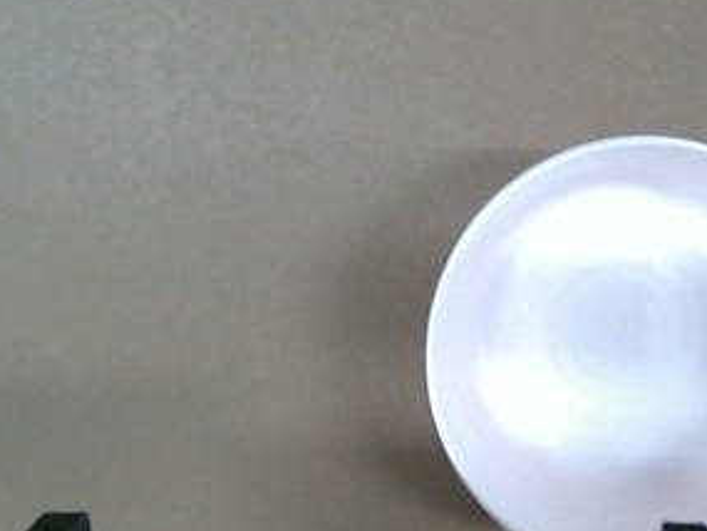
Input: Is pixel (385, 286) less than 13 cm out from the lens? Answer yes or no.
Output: No
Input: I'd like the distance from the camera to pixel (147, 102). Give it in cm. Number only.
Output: 31.0
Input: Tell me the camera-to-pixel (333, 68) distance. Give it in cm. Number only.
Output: 30.5
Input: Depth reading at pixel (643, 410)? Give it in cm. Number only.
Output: 30.3
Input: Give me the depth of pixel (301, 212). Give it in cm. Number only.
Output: 30.9
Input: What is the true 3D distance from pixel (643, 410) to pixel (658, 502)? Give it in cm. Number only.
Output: 2.9
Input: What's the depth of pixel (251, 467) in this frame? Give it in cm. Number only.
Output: 31.6
